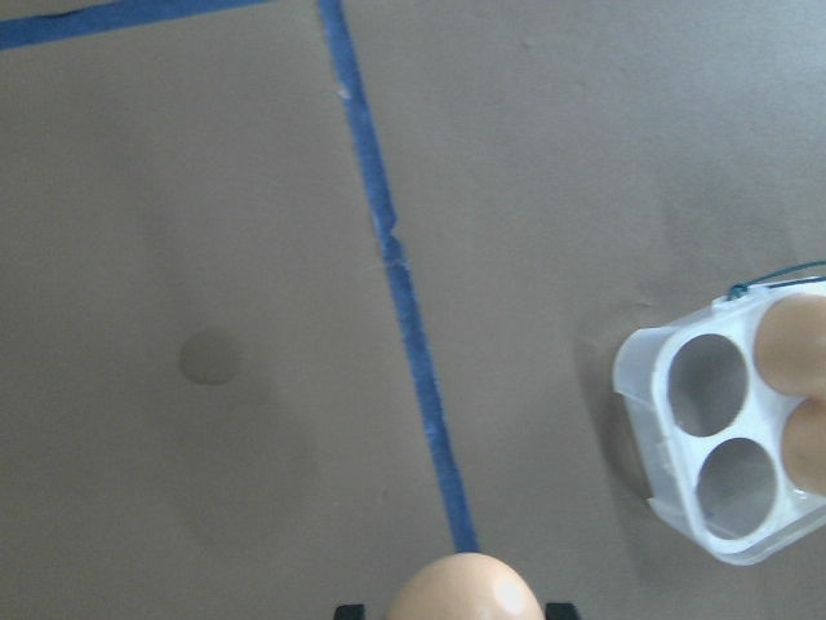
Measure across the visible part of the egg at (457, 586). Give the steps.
Actual size ≈ 3.5 cm
Edges: (403, 586), (528, 586)
Size in pixels = 528 − 403 = 125 px
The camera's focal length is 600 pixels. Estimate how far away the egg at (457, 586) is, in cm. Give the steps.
Distance = focal length × actual size ÷ size in pixels = 600 × 3.5 ÷ 125 = 16.8 cm
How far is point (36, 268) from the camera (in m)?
0.214
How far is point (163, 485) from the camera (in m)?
0.227
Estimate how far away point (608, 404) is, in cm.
27.9
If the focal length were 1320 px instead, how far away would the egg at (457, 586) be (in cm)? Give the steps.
Distance = focal length × actual size ÷ size in pixels = 1320 × 3.5 ÷ 125 = 37.0 cm
